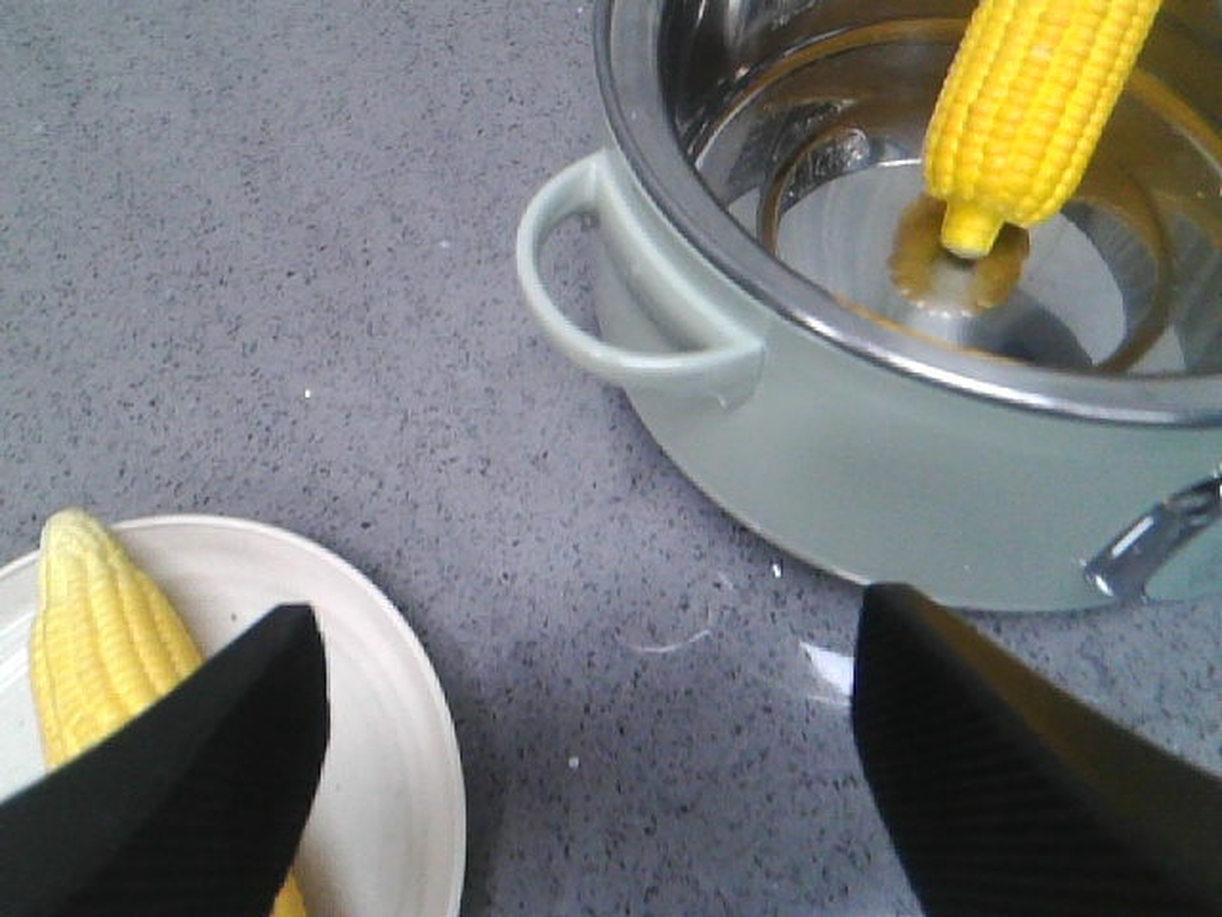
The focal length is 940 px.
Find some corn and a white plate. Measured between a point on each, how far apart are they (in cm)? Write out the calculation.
Corn: at (1041, 67), depth ≈ 27.1 cm
White plate: at (384, 845), depth ≈ 27.5 cm
Difference across the image ≈ 29.2 cm
Depth difference = 27.5 − 27.1 = 0.4 cm
Distance = √(difference across the image² + depth difference²) = √(29.2² + 0.4²) = 29.2 cm
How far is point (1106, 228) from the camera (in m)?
0.334
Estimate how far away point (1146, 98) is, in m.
0.326
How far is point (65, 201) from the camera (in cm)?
41.5
